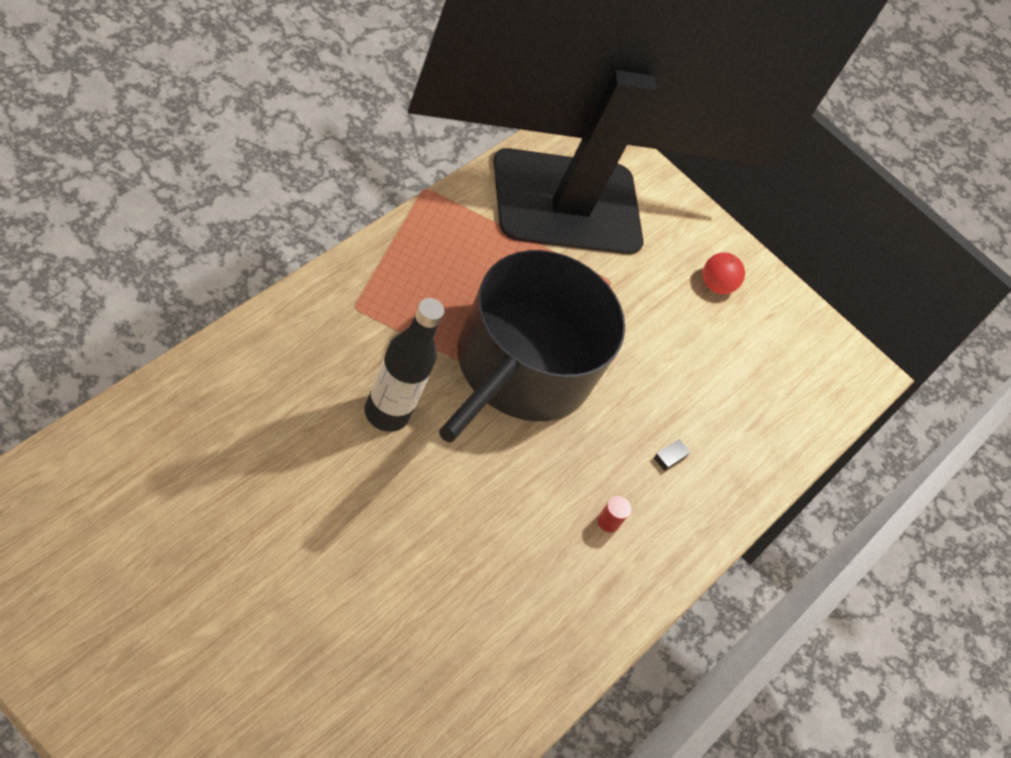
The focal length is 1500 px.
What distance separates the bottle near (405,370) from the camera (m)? Roughly 1.79 metres from the viewpoint.
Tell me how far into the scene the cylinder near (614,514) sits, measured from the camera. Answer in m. Estimated at 1.89 metres.
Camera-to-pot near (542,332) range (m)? About 2.06 metres.
